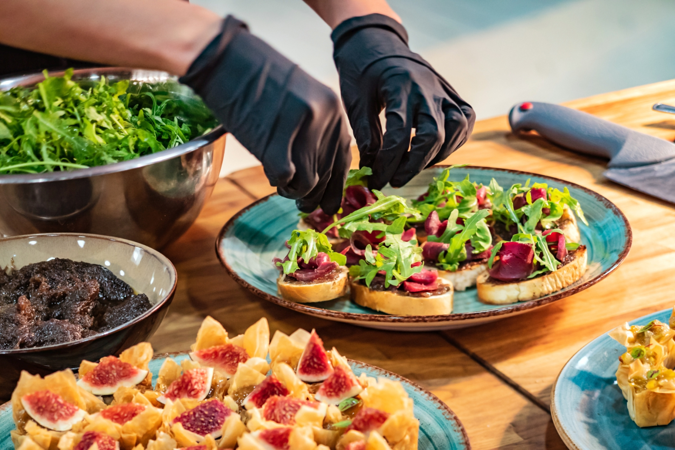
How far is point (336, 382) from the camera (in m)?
0.850
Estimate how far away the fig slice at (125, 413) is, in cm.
84.0
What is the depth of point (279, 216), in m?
1.083
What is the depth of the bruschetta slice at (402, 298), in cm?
101.1
